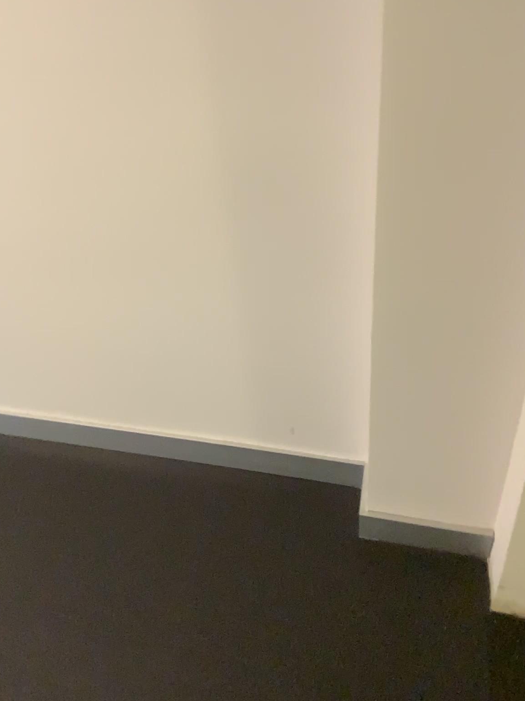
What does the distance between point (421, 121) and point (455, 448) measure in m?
0.64

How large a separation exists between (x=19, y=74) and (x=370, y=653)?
1.19 meters

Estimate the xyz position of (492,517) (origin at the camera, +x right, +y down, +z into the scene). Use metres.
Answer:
(0.44, 0.32, 1.41)

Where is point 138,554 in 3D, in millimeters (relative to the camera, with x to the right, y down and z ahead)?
(-264, 435, 1551)

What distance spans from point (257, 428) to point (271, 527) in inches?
8.4

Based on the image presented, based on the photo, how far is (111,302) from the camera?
4.79 ft

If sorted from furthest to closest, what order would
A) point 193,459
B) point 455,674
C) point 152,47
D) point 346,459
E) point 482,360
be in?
point 193,459 > point 346,459 > point 455,674 > point 482,360 > point 152,47

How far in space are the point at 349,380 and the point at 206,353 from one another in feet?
0.98

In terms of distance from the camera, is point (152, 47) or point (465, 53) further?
point (152, 47)

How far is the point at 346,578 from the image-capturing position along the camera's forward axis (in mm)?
1479

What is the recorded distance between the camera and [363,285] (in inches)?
50.5

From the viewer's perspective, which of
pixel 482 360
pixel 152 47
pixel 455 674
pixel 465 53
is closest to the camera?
pixel 465 53

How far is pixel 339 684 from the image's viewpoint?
1.32 m

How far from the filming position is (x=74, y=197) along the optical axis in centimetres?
130

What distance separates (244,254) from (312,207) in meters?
0.17

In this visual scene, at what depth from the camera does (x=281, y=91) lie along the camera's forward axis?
1.07m

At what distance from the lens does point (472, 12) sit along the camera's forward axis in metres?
0.83

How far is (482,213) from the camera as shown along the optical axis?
1.00 metres

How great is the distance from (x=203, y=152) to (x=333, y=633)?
918 mm

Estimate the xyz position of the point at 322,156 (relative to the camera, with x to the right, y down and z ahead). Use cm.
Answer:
(9, -31, 113)

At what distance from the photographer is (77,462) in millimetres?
1748

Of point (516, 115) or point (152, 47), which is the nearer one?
point (516, 115)

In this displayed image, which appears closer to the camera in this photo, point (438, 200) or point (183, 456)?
point (438, 200)
